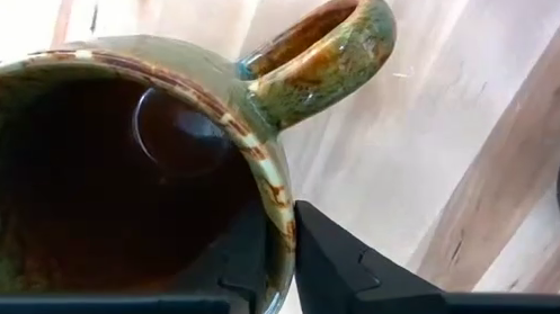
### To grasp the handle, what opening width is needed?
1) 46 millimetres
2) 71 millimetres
1

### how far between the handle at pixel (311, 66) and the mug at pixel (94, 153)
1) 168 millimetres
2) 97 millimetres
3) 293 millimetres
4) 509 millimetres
2

